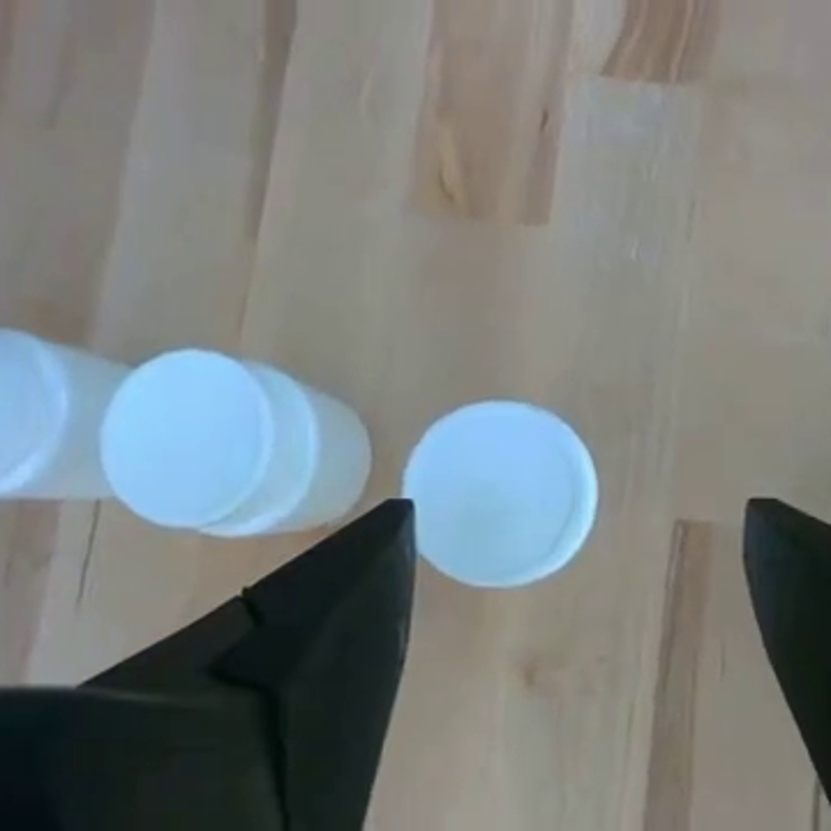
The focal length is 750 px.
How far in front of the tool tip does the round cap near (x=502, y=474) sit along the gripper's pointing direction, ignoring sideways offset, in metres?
Approximately 0.036 m.
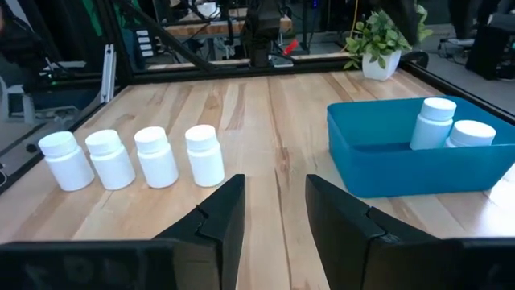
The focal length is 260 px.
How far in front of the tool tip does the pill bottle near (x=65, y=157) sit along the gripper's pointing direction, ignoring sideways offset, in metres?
Approximately 0.198 m.
